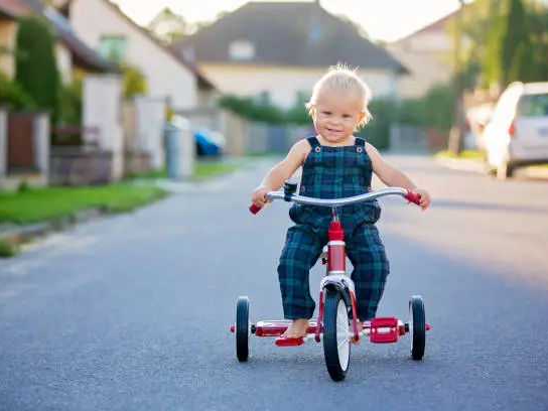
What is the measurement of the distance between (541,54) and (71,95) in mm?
32535

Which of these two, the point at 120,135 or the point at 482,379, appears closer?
the point at 482,379

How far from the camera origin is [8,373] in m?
5.47

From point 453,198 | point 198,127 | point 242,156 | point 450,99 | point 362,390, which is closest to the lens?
point 362,390

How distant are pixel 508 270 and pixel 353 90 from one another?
442cm

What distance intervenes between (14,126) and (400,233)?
8.87 metres

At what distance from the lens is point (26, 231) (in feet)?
40.4

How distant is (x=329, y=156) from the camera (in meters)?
5.56

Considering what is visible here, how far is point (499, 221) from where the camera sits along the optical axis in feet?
46.4

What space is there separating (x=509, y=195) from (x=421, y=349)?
1377 cm

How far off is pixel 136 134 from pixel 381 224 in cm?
1690

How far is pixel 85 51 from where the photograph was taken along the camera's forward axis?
117 feet

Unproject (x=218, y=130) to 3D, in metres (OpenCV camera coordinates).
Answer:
(-2.38, -3.19, 50.22)

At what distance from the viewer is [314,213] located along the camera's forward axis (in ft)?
18.0

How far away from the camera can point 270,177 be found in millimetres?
5543

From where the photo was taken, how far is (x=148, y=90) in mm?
55219

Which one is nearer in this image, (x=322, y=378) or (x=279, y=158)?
(x=322, y=378)

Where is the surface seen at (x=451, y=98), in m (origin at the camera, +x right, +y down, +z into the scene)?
(10.60, -6.40, 70.37)

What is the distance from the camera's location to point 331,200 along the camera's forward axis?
513cm

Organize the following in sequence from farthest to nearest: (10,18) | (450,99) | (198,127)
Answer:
1. (450,99)
2. (198,127)
3. (10,18)

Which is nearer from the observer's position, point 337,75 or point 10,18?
point 337,75

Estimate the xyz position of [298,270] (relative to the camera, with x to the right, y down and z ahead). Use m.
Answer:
(0.11, 0.30, 5.47)

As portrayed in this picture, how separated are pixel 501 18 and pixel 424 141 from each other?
21527 millimetres
